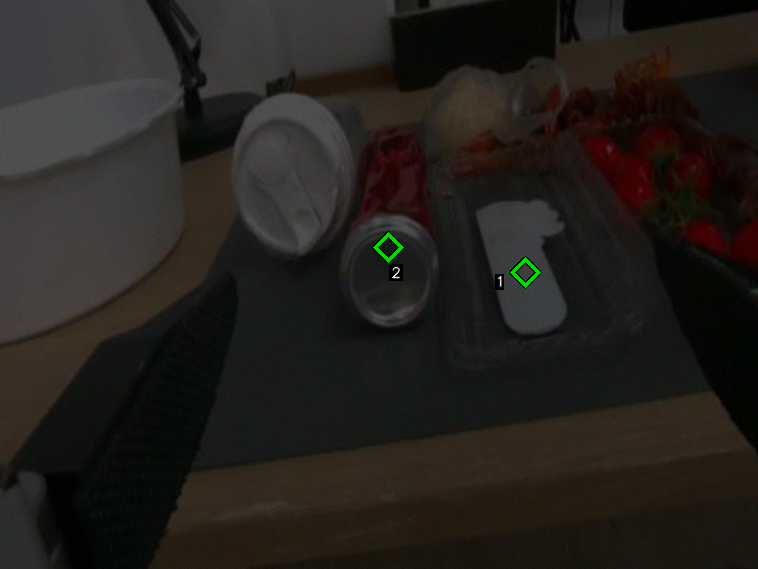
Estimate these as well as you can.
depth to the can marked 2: 277 millimeters.
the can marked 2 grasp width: 54 millimeters.
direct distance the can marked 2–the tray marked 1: 91 millimeters.
